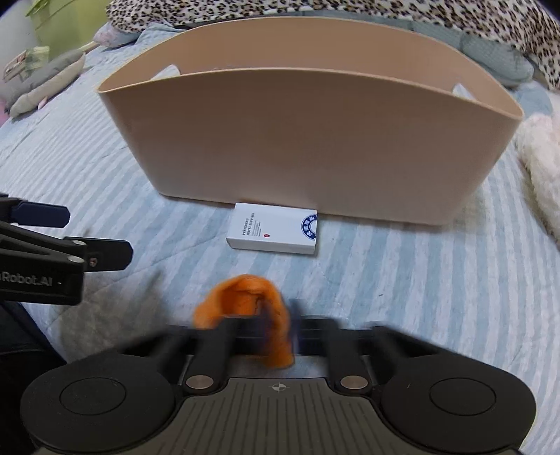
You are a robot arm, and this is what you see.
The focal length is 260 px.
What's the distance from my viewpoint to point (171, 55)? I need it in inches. 7.9 in.
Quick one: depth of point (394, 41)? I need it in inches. 7.8 in.
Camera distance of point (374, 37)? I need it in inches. 8.0 in.
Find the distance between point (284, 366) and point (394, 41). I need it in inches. 12.6 in.
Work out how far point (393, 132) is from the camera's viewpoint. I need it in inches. 4.5 in.
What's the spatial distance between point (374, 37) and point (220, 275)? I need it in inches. 11.3 in.
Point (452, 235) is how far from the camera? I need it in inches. 7.2 in.
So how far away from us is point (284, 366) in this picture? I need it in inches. 5.0 in.
